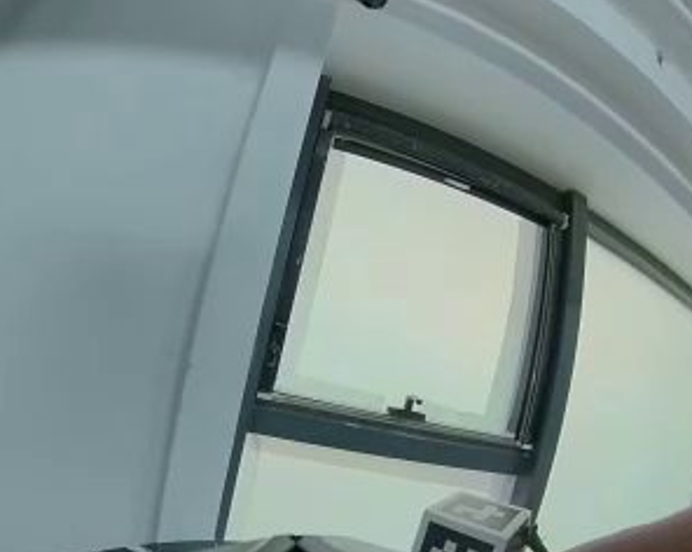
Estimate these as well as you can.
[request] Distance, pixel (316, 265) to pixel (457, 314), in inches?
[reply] ~17.5 in
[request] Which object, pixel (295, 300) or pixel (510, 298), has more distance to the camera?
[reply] pixel (510, 298)
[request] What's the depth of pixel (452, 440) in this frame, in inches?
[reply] ~35.6 in
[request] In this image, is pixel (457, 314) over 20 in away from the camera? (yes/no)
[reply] yes
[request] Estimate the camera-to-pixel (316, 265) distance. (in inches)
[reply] ~37.7 in
